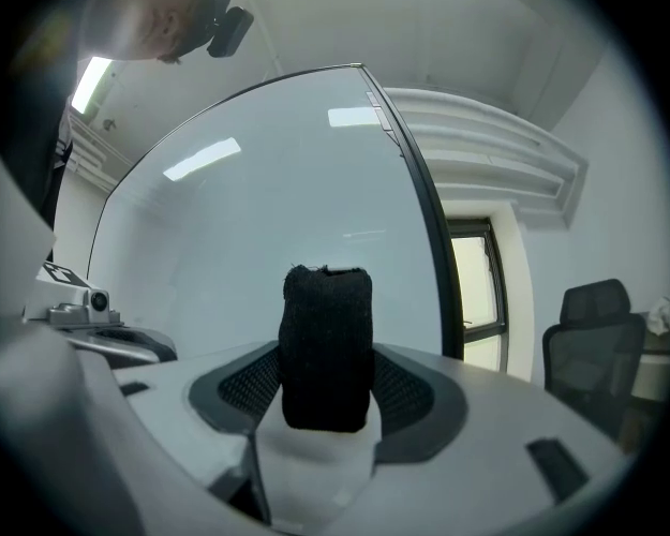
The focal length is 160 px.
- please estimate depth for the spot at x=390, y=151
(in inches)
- Somewhere near 6.5 in.
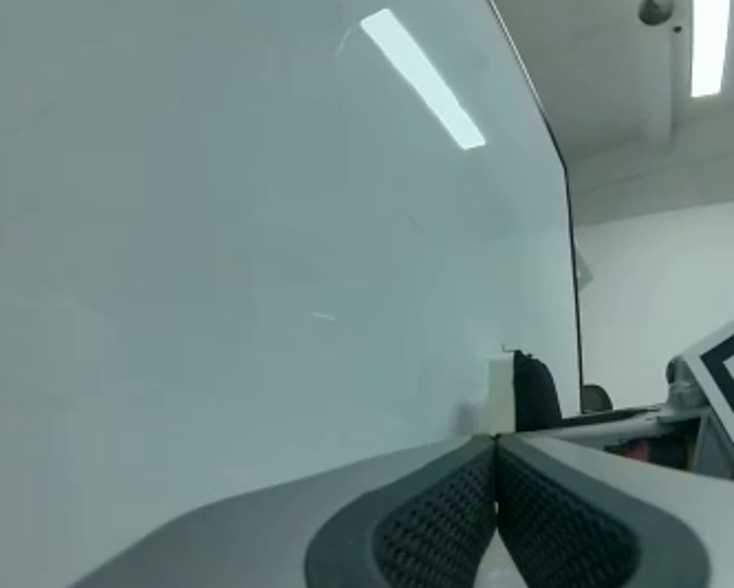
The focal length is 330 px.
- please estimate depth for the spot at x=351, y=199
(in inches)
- Somewhere near 6.2 in.
